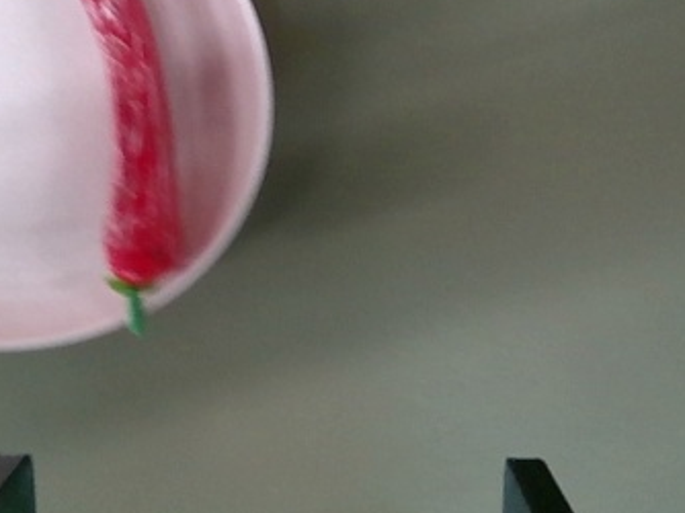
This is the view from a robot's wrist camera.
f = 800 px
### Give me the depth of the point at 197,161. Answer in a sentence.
That's 0.293 metres.

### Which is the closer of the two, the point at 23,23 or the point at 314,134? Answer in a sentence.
The point at 23,23 is nearer.

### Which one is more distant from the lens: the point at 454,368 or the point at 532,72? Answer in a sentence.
It's the point at 454,368.

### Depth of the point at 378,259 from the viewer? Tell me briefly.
Depth: 0.347 metres.

